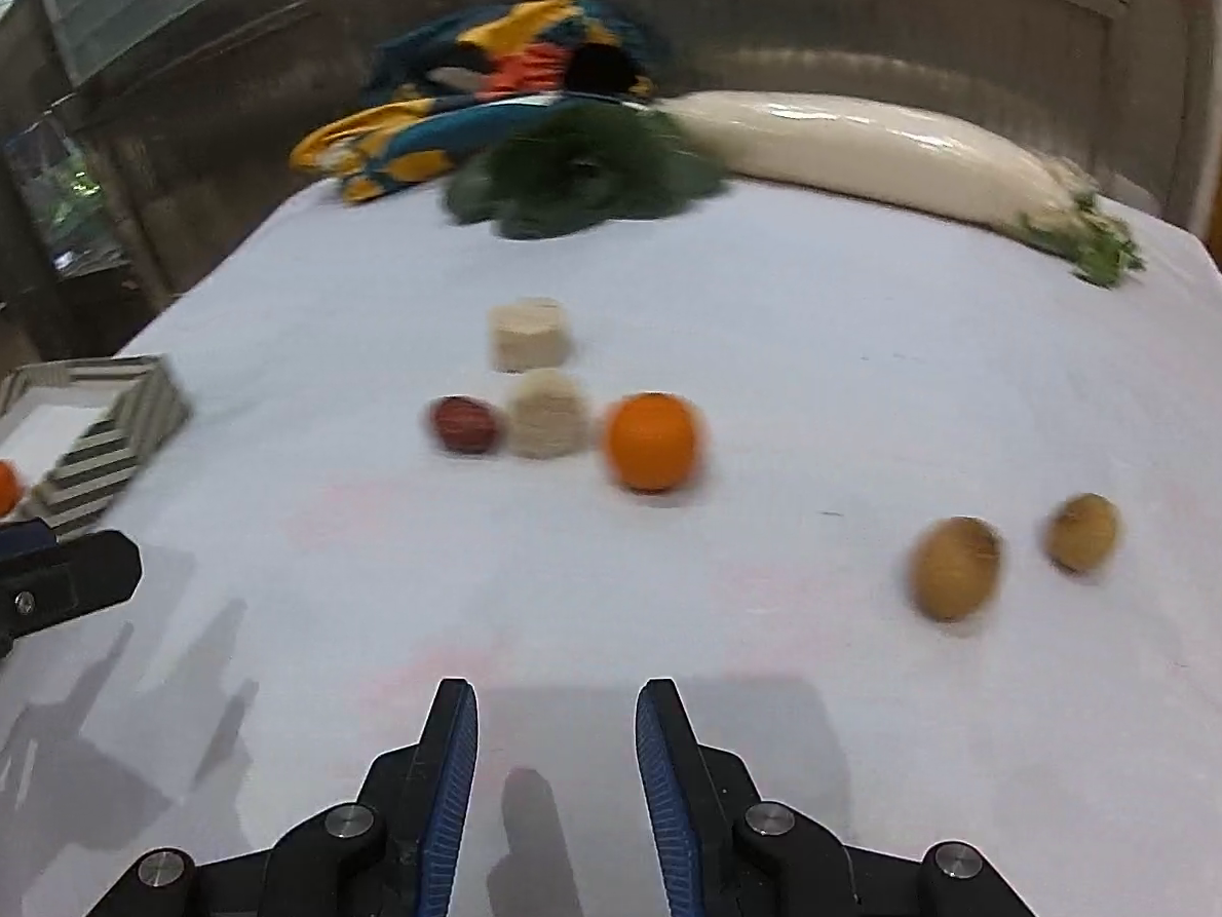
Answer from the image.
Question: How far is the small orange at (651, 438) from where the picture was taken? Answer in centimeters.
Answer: 18.6 centimeters

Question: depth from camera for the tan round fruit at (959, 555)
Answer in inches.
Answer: 5.5 inches

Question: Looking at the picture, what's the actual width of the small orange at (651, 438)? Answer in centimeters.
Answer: 3.0 centimeters

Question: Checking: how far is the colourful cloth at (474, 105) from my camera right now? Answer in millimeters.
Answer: 433 millimeters

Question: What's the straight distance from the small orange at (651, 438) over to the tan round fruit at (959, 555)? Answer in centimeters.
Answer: 9.5 centimeters

